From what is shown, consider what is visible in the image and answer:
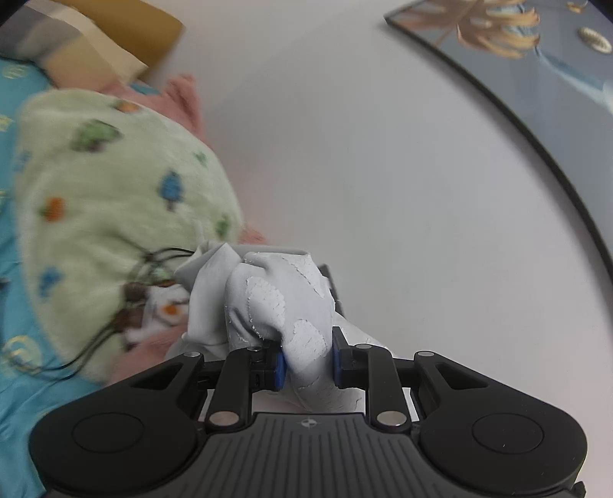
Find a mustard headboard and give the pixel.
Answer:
(130,18)

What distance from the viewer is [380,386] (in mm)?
76

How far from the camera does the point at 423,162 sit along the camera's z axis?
541 mm

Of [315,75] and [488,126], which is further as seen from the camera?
[315,75]

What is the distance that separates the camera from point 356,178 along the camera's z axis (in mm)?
622

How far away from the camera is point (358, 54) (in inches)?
27.17

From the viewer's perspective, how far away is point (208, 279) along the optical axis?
13.1cm

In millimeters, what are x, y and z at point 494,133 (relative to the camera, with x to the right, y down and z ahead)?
(387, -281, 459)

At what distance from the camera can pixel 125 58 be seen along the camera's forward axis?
537mm

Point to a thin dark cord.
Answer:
[95,341]

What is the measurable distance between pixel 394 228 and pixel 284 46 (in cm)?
93.3

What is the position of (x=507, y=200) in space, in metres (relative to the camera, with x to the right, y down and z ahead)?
(0.374, -0.125, 0.437)

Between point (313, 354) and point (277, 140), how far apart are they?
31.30 inches

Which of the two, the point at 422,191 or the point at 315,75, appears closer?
the point at 422,191

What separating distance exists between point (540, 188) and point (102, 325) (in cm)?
77.7

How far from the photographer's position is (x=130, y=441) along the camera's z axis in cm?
4.5

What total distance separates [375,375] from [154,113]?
520mm

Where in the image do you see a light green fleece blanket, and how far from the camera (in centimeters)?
[115, 184], 32.8 centimeters

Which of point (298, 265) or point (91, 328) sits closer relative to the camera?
point (298, 265)

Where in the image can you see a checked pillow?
[65, 46]

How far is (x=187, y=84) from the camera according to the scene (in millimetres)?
678
